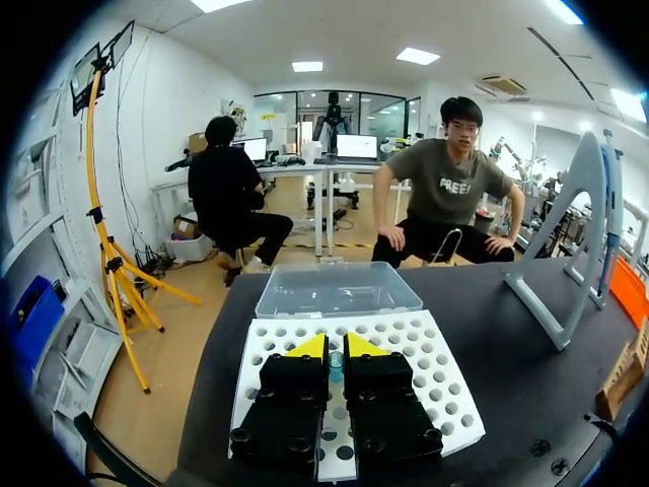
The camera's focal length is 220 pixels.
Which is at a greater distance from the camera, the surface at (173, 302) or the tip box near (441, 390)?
the surface at (173, 302)
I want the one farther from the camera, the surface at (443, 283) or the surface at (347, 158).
the surface at (347, 158)
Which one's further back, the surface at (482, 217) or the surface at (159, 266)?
the surface at (482, 217)
